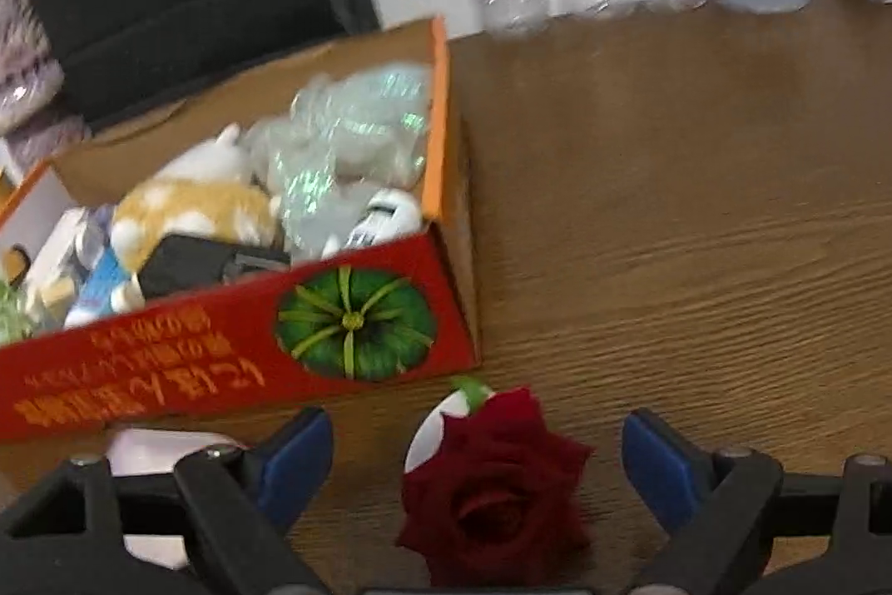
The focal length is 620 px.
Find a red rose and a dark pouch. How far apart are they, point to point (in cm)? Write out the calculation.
Red rose: pixel (494, 493), depth ~ 15.5 cm
Dark pouch: pixel (197, 260), depth ~ 22.3 cm
Gap in the image plane ~ 12.8 cm
Depth gap = 22.3 - 15.5 = 6.8 cm
Distance = sqrt(gap in the image plane**2 + depth gap**2) = sqrt(12.8**2 + 6.8**2) = 14.5 cm
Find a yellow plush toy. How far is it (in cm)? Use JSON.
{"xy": [193, 210], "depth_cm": 28.2}
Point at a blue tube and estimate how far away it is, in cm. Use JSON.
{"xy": [101, 285], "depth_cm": 30.6}
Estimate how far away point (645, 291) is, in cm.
24.6
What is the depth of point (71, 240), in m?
0.348
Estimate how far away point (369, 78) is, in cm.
32.8
